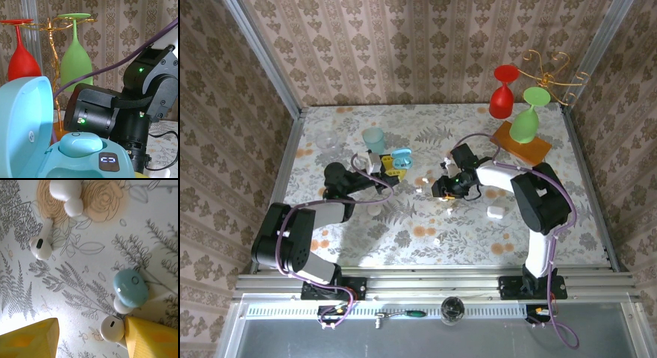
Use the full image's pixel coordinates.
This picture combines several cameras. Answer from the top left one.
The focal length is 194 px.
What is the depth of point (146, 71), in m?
0.244
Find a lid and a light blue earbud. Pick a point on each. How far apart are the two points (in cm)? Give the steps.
Lid: pixel (16, 131), depth ≈ 7.1 cm
Light blue earbud: pixel (79, 144), depth ≈ 8.8 cm
Gap in the image plane ≈ 2.4 cm
Depth gap = 8.8 - 7.1 = 1.7 cm
Distance = √(gap in the image plane² + depth gap²) = √(2.4² + 1.7²) = 2.9 cm
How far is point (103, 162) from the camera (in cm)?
8.1
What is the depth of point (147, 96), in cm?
24.4
